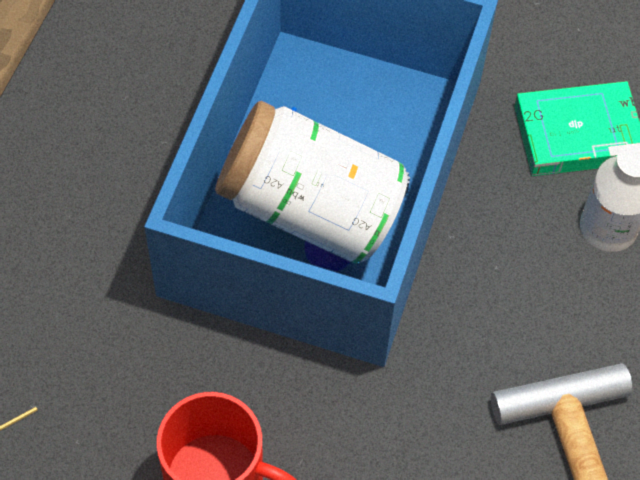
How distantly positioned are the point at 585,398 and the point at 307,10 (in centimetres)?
42.5

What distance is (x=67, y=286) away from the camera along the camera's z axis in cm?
122.5

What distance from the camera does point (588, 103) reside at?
1.300m

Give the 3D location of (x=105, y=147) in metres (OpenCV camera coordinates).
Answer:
(-0.189, -0.082, 1.291)

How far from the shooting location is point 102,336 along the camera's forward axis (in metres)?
1.204

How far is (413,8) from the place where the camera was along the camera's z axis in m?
1.260

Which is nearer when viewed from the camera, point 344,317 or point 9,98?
point 344,317

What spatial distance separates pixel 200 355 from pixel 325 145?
212 millimetres

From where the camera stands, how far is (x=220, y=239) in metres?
1.114

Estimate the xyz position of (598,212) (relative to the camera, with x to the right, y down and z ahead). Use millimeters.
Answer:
(231, -23, 1214)

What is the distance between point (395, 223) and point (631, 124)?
23.0 cm

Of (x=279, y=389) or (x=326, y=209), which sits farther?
(x=279, y=389)

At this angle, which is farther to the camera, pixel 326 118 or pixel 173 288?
pixel 326 118

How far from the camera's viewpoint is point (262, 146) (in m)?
1.105

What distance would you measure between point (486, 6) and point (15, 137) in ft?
1.404

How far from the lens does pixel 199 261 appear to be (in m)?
1.139

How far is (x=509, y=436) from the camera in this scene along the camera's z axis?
1.172 metres
